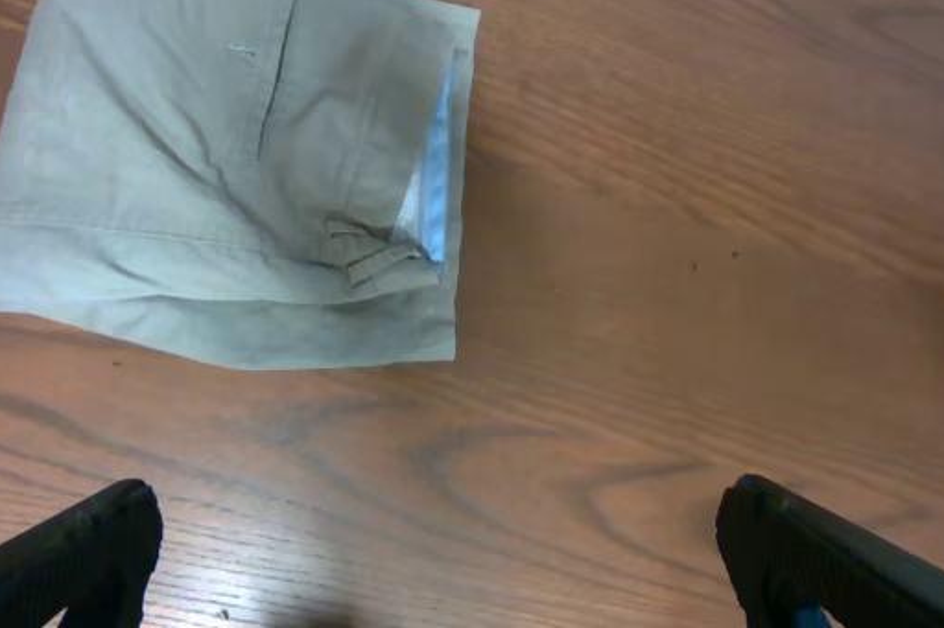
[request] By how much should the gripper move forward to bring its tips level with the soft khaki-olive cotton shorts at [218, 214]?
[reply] Around 26.6 cm.
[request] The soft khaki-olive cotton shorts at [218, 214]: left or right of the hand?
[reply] Left.
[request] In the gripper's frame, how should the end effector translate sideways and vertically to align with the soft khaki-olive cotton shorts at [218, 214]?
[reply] 13.1 cm to the left, 3.9 cm down.
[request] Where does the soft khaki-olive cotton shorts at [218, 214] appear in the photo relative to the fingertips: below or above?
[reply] Above.
